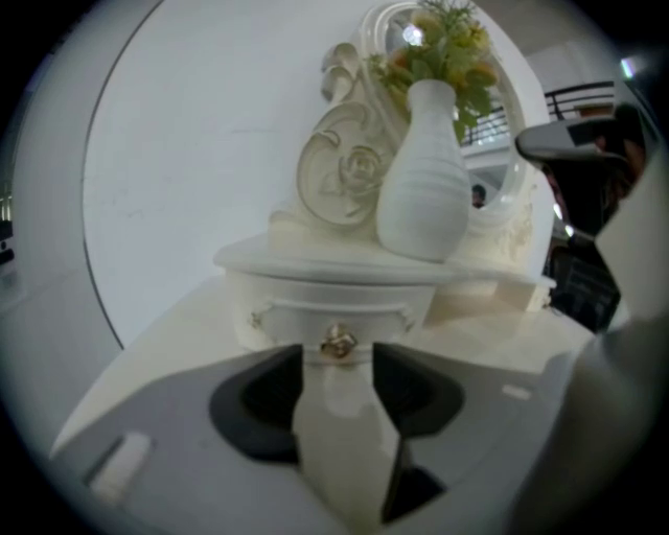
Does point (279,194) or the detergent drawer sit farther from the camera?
not found

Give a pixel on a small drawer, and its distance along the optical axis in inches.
(335,312), 4 in

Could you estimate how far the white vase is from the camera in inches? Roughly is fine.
4 in

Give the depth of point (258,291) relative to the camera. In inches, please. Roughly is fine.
4 in

